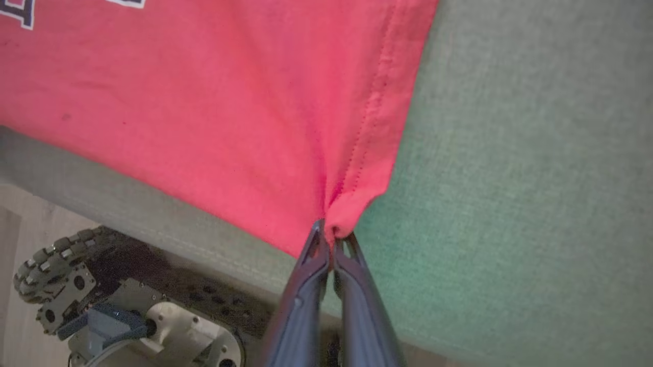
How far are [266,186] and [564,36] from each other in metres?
0.154

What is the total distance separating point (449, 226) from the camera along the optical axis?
0.120m

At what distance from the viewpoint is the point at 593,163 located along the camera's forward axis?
10.5 centimetres

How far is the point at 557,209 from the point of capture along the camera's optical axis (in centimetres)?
10.9

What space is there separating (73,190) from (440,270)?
0.246 metres

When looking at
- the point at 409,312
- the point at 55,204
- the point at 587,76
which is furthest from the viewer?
the point at 55,204

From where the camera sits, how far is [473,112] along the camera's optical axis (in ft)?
0.366

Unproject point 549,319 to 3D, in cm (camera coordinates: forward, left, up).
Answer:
(11.7, -10.8, -6.7)

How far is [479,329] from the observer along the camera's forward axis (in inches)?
4.99

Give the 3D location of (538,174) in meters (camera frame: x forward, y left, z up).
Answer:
(0.109, -0.094, 0.003)

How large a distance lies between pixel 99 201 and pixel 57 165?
0.141ft

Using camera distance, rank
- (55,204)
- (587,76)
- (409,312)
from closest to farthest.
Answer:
(587,76) → (409,312) → (55,204)

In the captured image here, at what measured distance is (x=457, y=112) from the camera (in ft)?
0.370

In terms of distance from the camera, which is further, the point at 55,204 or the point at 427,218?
the point at 55,204

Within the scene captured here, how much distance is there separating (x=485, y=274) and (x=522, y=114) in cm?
7.6

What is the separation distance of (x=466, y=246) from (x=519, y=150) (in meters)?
0.050

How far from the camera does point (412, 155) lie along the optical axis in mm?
118

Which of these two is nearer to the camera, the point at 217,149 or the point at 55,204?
the point at 217,149

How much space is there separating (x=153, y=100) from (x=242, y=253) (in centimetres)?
10.2

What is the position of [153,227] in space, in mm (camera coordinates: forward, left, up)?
(164, 114, -30)

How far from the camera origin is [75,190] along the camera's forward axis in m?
0.173

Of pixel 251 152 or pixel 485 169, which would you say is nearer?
pixel 485 169

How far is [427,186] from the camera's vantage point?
119 millimetres
